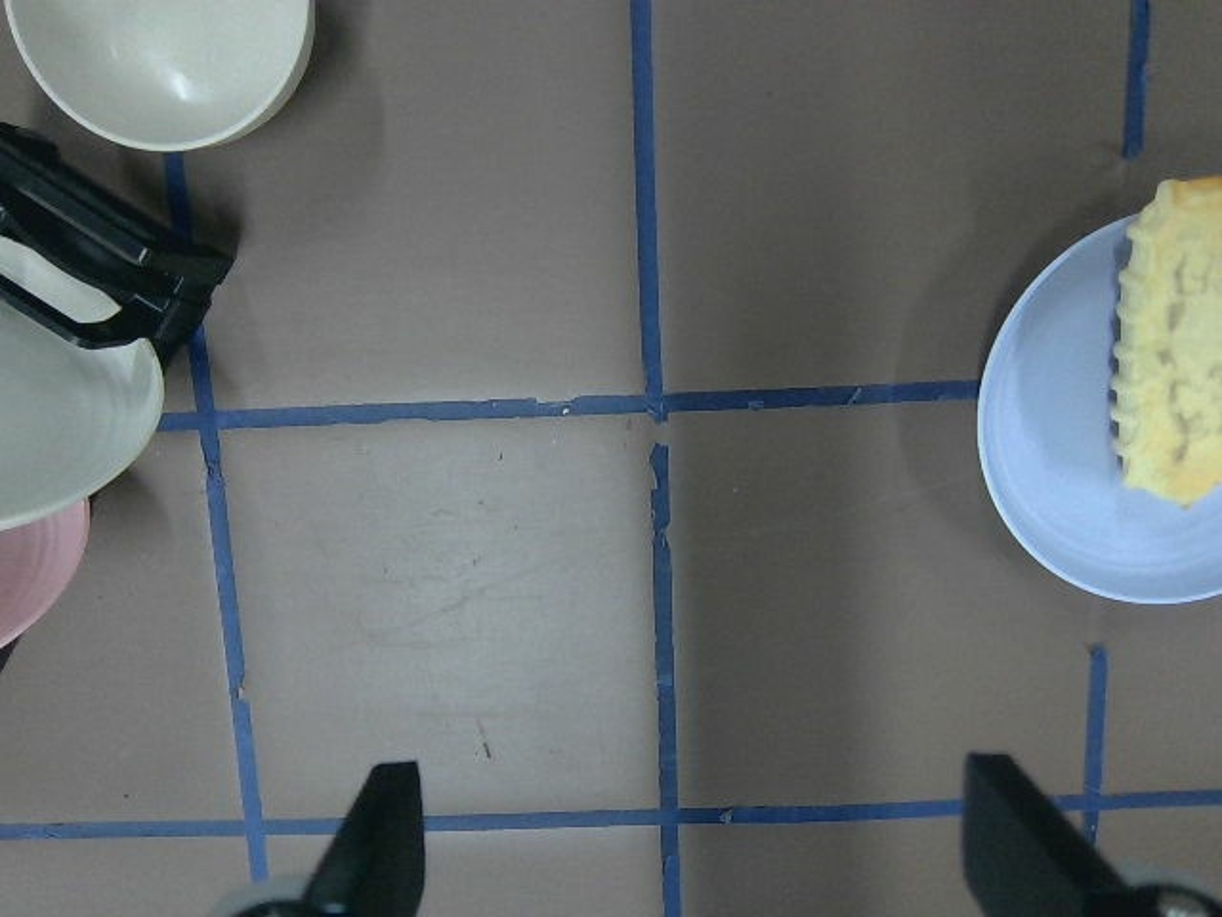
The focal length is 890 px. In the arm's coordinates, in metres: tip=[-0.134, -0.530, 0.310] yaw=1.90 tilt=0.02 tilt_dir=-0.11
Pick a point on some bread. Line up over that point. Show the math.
Bread: pixel (1169, 348)
Where the gripper would land: (648, 492)
Offset right in the picture ~ 0.254 m
Offset up in the picture ~ 0.073 m
Picture right, in the arm's axes = (cos(yaw), sin(yaw)) = (cos(1.90), sin(1.90)) = (-0.323, 0.946)
Picture up, in the arm's axes = (-sin(yaw), cos(yaw)) = (-0.946, -0.323)
Move = offset right * picture right + offset up * picture up = 0.254 * (-0.323, 0.946) + 0.073 * (-0.946, -0.323) = (-0.151, 0.217) m
New position = tip + move = (-0.134, -0.530) + (-0.151, 0.217) = (-0.285, -0.313) m
Length of the move = sqrt((-0.151)**2 + 0.217**2) = 0.264 m
Already lined up (within 0.02 m)? 0.264 >= 0.02, so no
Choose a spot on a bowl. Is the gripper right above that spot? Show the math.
Bowl: pixel (159, 75)
Where the gripper would land: (648, 492)
Offset right in the picture ~ -0.239 m
Offset up in the picture ~ 0.217 m
Picture right, in the arm's axes = (cos(yaw), sin(yaw)) = (cos(1.90), sin(1.90)) = (-0.323, 0.946)
Picture up, in the arm's axes = (-sin(yaw), cos(yaw)) = (-0.946, -0.323)
Move = offset right * picture right + offset up * picture up = -0.239 * (-0.323, 0.946) + 0.217 * (-0.946, -0.323) = (-0.128, -0.296) m
New position = tip + move = (-0.134, -0.530) + (-0.128, -0.296) = (-0.262, -0.826) m
Length of the move = sqrt((-0.128)**2 + (-0.296)**2) = 0.322 m
Lined up (within 0.02 m)? 0.322 >= 0.02, so no
